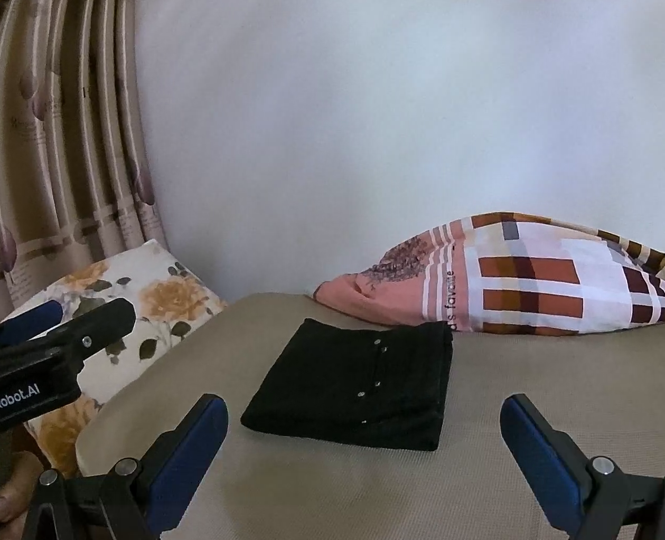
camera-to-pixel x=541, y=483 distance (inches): 2.6
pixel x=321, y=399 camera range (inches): 15.2
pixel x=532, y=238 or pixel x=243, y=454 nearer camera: pixel x=243, y=454
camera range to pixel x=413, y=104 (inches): 23.4
